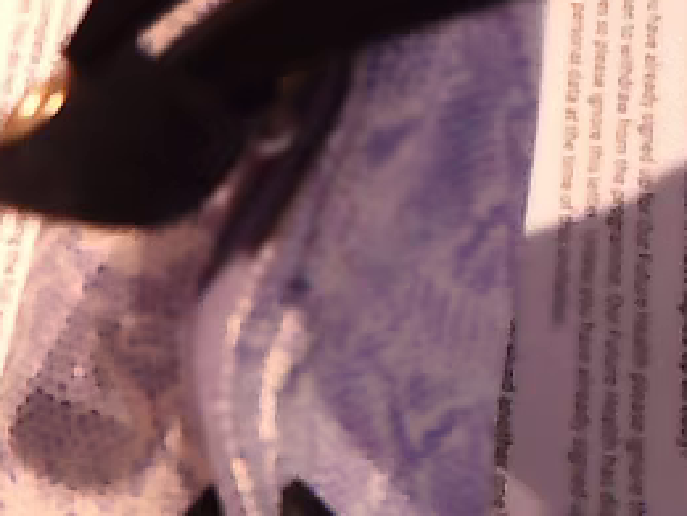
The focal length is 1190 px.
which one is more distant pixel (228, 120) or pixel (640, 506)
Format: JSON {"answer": "pixel (640, 506)"}
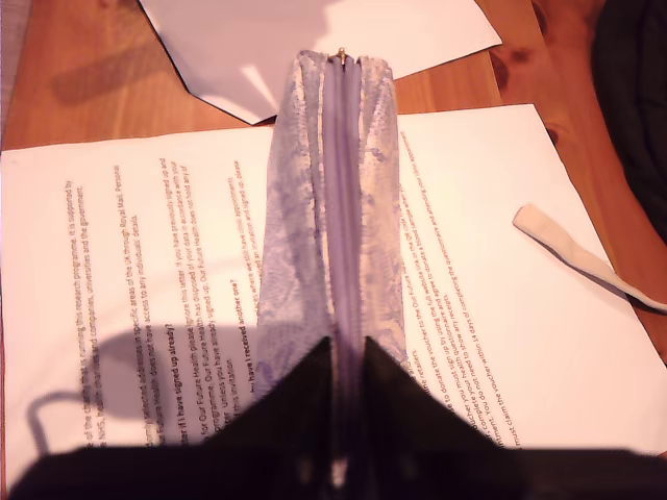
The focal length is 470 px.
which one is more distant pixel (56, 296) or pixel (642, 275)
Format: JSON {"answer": "pixel (642, 275)"}
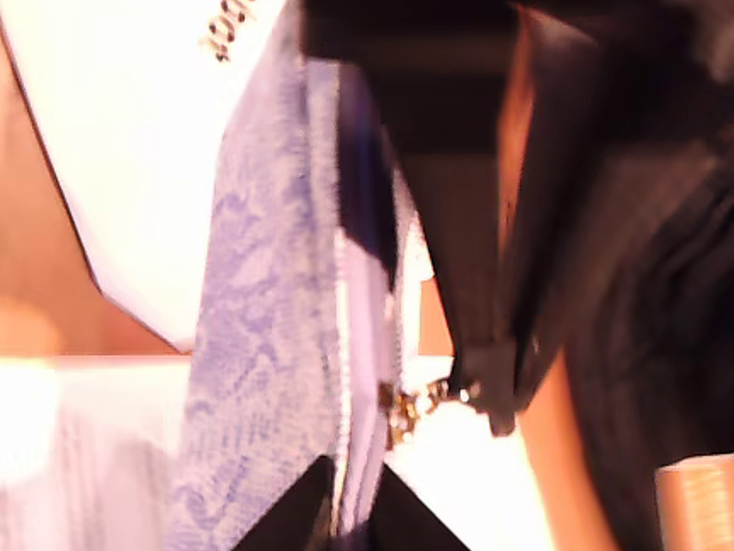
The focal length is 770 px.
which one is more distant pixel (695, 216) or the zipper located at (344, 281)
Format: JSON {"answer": "pixel (695, 216)"}
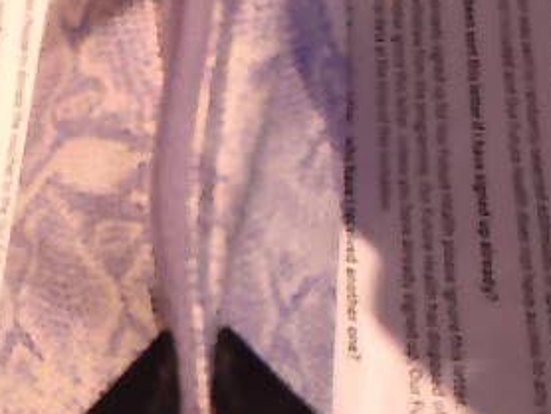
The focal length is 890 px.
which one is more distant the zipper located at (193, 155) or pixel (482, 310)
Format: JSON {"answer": "pixel (482, 310)"}
